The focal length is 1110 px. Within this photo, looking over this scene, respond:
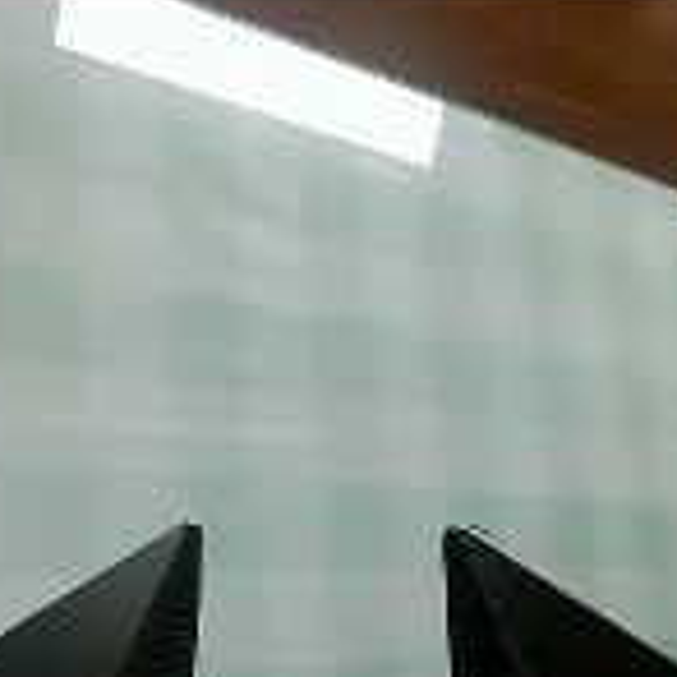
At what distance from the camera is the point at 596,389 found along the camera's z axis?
0.637 meters

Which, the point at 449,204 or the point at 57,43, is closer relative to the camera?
the point at 57,43

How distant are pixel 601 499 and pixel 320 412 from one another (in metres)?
0.202

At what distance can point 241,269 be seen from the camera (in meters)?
0.494

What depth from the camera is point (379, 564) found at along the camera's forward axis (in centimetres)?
50.0

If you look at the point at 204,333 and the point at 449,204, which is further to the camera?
the point at 449,204

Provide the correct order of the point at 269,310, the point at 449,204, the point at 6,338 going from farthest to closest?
the point at 449,204 > the point at 269,310 > the point at 6,338

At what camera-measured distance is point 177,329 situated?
464 mm

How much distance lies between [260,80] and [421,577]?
0.811ft

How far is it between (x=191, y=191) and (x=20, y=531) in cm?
17.0

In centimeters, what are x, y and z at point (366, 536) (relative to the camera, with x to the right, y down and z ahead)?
(1.3, 9.0, 49.9)

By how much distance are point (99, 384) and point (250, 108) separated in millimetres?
163

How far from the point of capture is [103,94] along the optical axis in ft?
1.547

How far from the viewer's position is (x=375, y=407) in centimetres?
52.4

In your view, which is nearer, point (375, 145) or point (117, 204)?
point (117, 204)

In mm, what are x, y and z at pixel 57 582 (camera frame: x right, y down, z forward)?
(-102, 89, 399)

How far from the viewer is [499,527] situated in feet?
1.829

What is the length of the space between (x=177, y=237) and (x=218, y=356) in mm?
54

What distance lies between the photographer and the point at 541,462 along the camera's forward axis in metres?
0.590

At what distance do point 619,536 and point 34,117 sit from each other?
384 millimetres

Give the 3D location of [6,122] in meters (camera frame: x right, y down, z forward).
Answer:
(-0.130, -0.085, 0.438)

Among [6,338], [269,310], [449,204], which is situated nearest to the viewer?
[6,338]

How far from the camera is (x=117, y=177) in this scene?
0.465m
